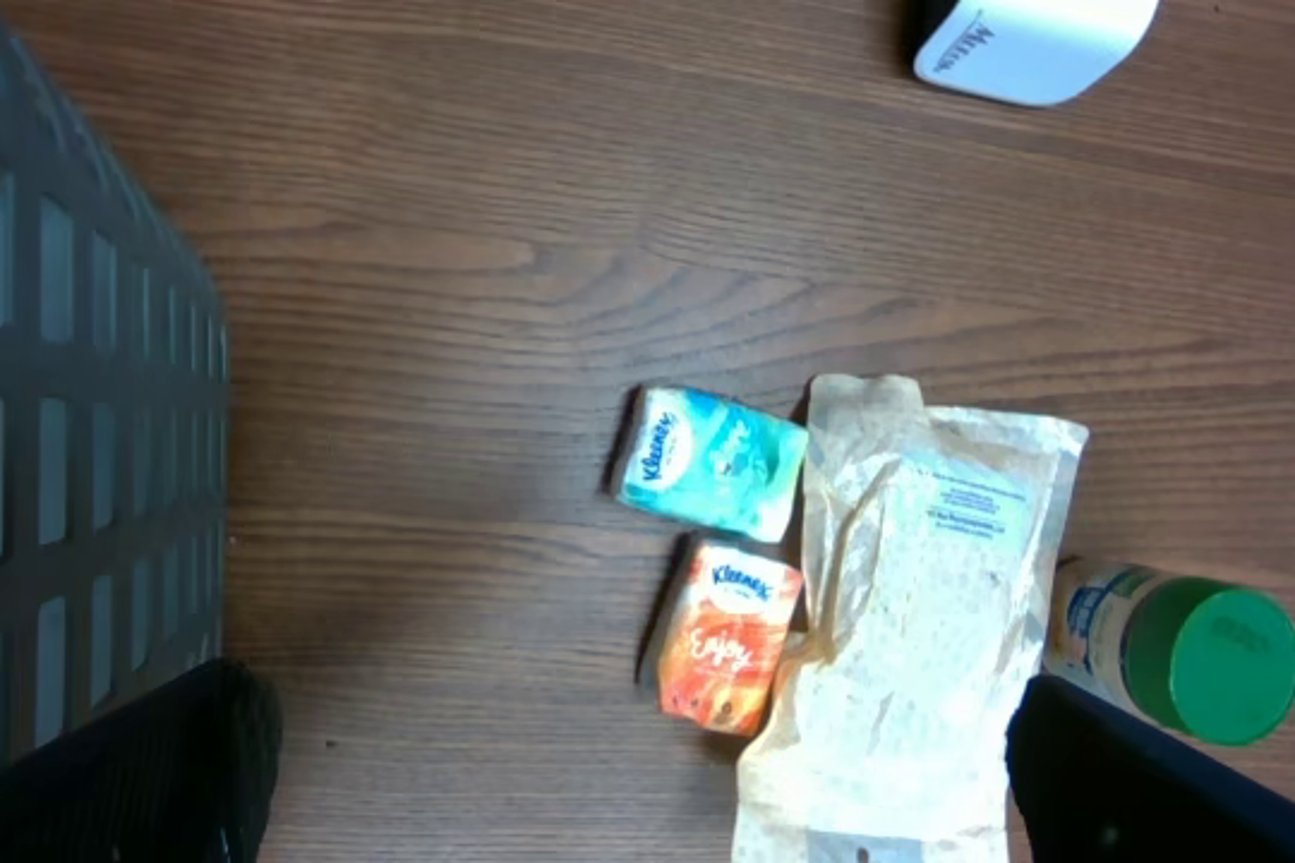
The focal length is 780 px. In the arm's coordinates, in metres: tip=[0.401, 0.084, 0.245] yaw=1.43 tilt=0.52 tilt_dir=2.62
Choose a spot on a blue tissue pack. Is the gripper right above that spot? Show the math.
Blue tissue pack: pixel (711, 463)
Going straight down, the gripper lands at: (516, 521)
Gap right in the picture ≈ 0.079 m
Gap up in the picture ≈ 0.026 m
Picture right, in the arm's axes = (cos(yaw), sin(yaw)) = (cos(1.43), sin(1.43)) = (0.140, 0.990)
Picture up, in the arm's axes = (-sin(yaw), cos(yaw)) = (-0.990, 0.140)
Move = gap right * picture right + gap up * picture up = 0.079 * (0.140, 0.990) + 0.026 * (-0.990, 0.140) = (-0.015, 0.082) m
Target = tip + move = (0.401, 0.084) + (-0.015, 0.082) = (0.386, 0.166) m
Distance to move = sqrt((-0.015)^2 + 0.082^2) = 0.083 m
Lined up (within 0.02 m)? 0.083 >= 0.02, so no
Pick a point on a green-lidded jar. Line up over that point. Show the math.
Green-lidded jar: pixel (1178, 643)
Going straight down, the gripper lands at: (516, 521)
Gap right in the picture ≈ 0.260 m
Gap up in the picture ≈ -0.044 m
Picture right, in the arm's axes = (cos(yaw), sin(yaw)) = (cos(1.43), sin(1.43)) = (0.140, 0.990)
Picture up, in the arm's axes = (-sin(yaw), cos(yaw)) = (-0.990, 0.140)
Move = gap right * picture right + gap up * picture up = 0.260 * (0.140, 0.990) + (-0.044) * (-0.990, 0.140) = (0.080, 0.251) m
Target = tip + move = (0.401, 0.084) + (0.080, 0.251) = (0.481, 0.335) m
Distance to move = sqrt(0.080^2 + 0.251^2) = 0.263 m
Lined up already (within 0.02 m)? 0.263 >= 0.02, so no
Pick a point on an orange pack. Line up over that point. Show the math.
Orange pack: pixel (737, 590)
Going straight down, the gripper lands at: (516, 521)
Gap right in the picture ≈ 0.093 m
Gap up in the picture ≈ -0.027 m
Picture right, in the arm's axes = (cos(yaw), sin(yaw)) = (cos(1.43), sin(1.43)) = (0.140, 0.990)
Picture up, in the arm's axes = (-sin(yaw), cos(yaw)) = (-0.990, 0.140)
Move = gap right * picture right + gap up * picture up = 0.093 * (0.140, 0.990) + (-0.027) * (-0.990, 0.140) = (0.040, 0.088) m
Target = tip + move = (0.401, 0.084) + (0.040, 0.088) = (0.441, 0.172) m
Distance to move = sqrt(0.040^2 + 0.088^2) = 0.097 m
Lined up already (within 0.02 m)? 0.097 >= 0.02, so no
